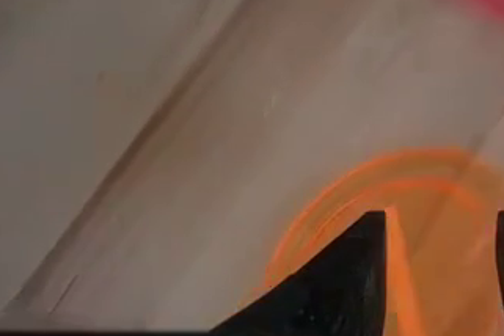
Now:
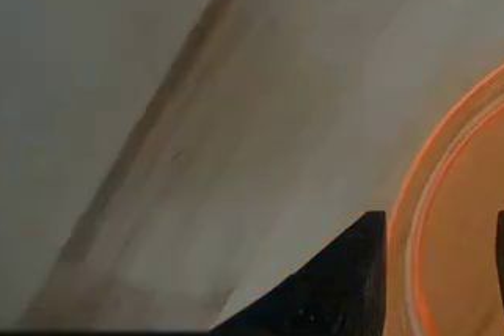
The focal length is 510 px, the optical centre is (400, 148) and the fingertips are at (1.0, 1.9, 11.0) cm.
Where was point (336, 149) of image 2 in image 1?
[235, 221]
